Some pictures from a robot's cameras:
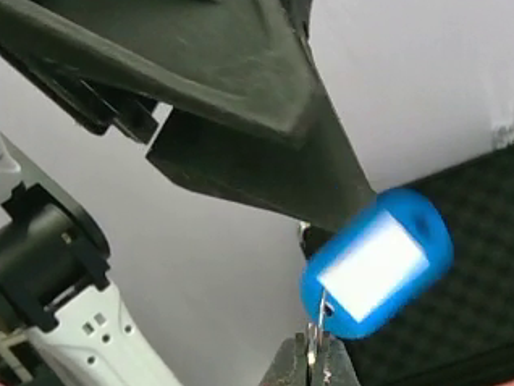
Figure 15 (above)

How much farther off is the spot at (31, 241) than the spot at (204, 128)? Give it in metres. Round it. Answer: ~0.26 m
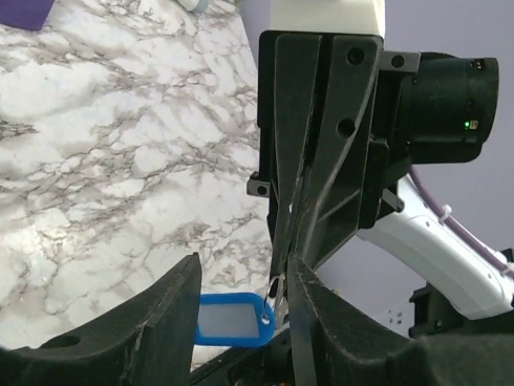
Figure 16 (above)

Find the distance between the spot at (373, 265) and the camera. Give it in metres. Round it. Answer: ~0.92 m
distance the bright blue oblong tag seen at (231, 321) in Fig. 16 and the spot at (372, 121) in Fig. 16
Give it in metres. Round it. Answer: ~0.13 m
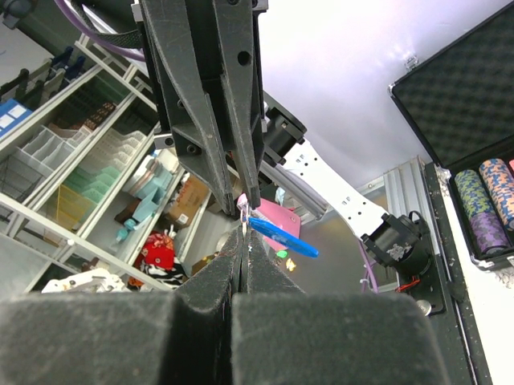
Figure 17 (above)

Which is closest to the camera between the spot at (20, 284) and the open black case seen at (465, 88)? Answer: The open black case seen at (465, 88)
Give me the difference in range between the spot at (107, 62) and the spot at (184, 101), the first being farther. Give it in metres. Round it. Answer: ~2.27 m
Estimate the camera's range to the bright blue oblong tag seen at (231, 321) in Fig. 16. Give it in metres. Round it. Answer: ~0.17 m
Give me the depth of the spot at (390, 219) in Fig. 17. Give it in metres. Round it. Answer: ~0.52 m
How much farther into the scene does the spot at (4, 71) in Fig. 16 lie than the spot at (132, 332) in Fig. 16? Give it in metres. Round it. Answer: ~0.44 m
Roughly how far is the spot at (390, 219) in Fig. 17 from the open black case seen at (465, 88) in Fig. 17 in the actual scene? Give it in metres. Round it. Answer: ~0.28 m
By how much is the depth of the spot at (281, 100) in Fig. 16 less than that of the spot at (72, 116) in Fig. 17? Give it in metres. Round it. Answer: 2.01 m
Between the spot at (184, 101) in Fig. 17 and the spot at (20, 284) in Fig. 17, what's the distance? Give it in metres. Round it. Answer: ~2.48 m
